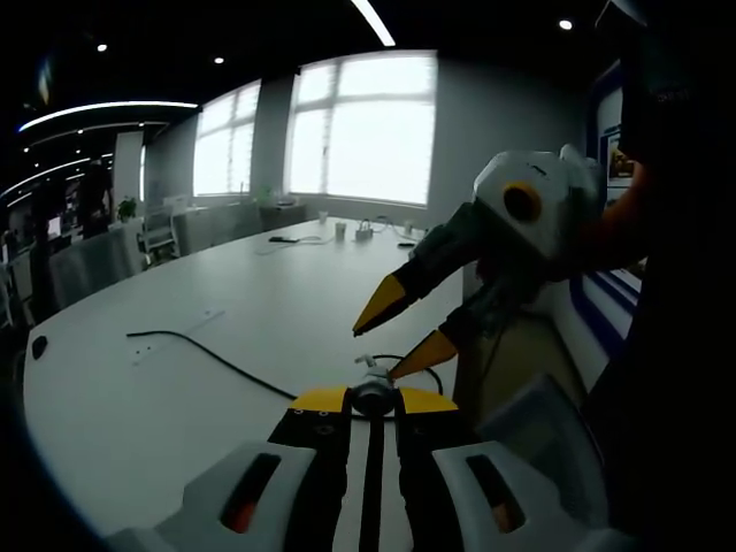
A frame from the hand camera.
1. Who is nearer to the camera, the spot at pixel column 266, row 344 or the spot at pixel column 190, row 305?
spot at pixel column 266, row 344
2. Please report the distance between the lens and the spot at pixel column 278, row 113. Report lengths in m. Roughly is fine. Just the number.
2.51
3. Give me the range from the camera to the spot at pixel column 274, row 327. Report lengths in m. Roughly is fine. Just the number.
0.53
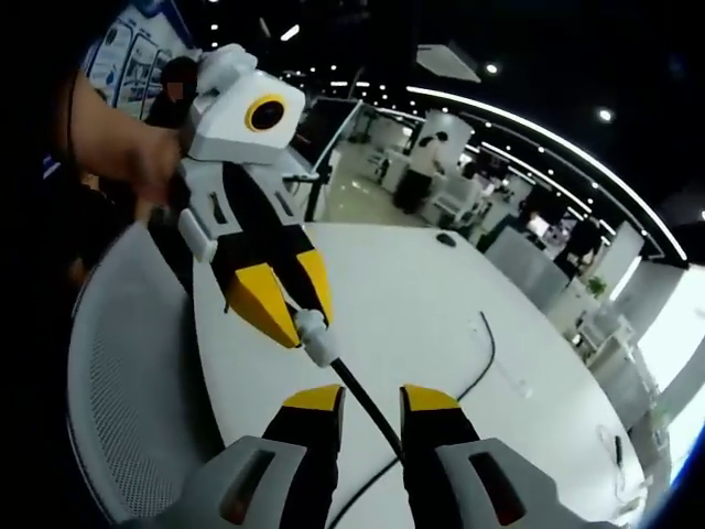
4. Who is nearer to the camera, the spot at pixel column 424, row 346 or the spot at pixel column 362, row 467?
spot at pixel column 362, row 467
5. Please report the distance between the lens and the spot at pixel column 454, row 224. Report lengths in m. Roughly is fine. Just the number.
3.03
6. Give me the range from the camera to the spot at pixel column 433, row 149. Report lengths in m. Roughly is fine. Just the number.
3.03
